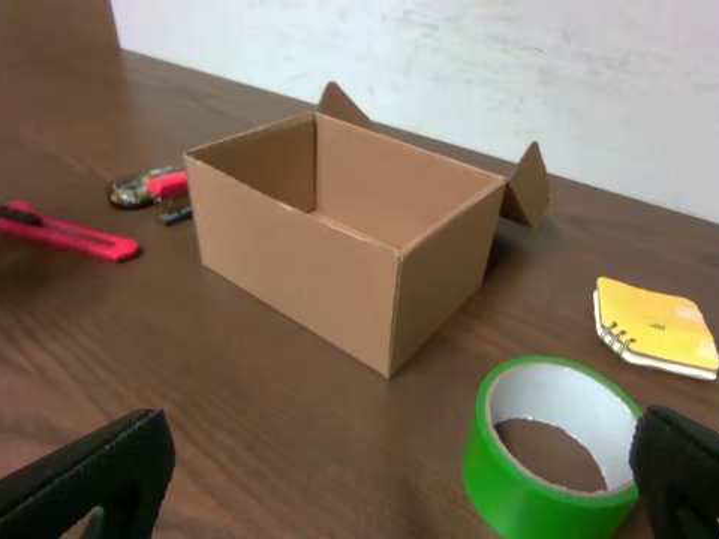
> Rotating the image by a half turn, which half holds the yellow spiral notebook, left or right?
left
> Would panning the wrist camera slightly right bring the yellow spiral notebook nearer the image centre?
yes
